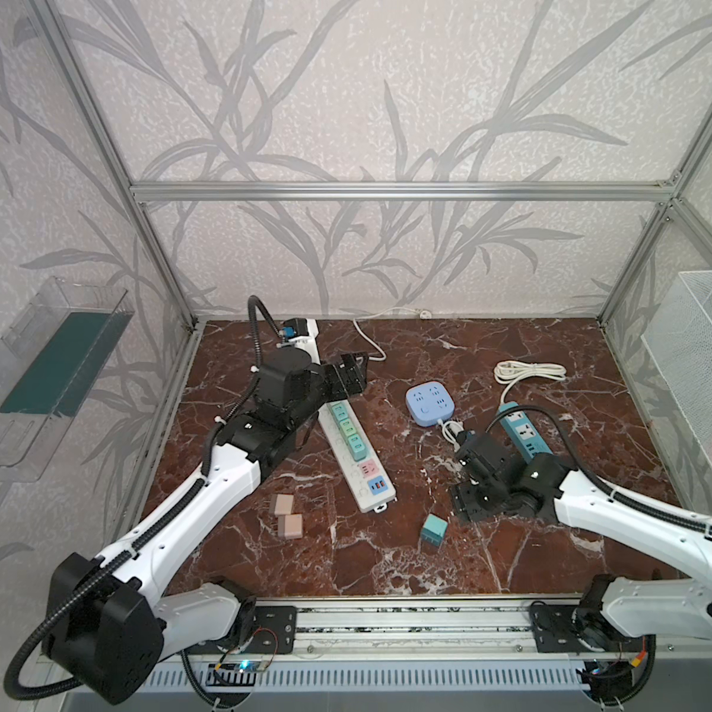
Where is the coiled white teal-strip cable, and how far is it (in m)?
(508, 372), 1.099 m
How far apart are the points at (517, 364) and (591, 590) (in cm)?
55.3
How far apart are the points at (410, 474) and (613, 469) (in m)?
0.445
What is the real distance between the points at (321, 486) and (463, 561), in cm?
32.2
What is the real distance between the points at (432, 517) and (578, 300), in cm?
77.4
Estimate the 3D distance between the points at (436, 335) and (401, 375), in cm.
17.2
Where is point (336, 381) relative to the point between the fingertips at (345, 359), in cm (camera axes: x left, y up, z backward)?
0.6, -3.4, 10.1
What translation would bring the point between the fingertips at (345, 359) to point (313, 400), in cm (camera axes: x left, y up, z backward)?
3.8, -6.2, 13.2
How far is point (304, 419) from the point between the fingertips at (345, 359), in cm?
18.0
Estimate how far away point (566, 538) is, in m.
0.864
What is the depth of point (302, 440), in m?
0.699
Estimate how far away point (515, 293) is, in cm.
124.2
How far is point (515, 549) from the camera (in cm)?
84.6
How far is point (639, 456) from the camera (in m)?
0.980
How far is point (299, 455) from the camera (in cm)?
97.5
